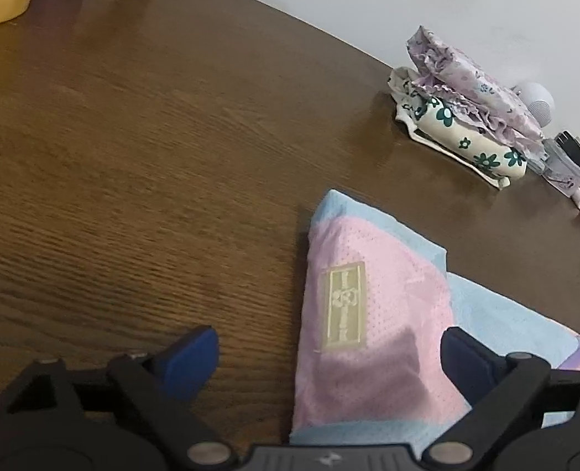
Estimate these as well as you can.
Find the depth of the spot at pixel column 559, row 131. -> 67.1 centimetres
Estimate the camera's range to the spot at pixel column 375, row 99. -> 45.6 centimetres
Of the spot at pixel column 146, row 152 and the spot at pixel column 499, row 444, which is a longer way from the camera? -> The spot at pixel column 146, row 152
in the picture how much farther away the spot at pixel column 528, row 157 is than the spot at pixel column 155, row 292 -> 26.0 centimetres
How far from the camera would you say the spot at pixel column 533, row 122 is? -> 42.0 centimetres
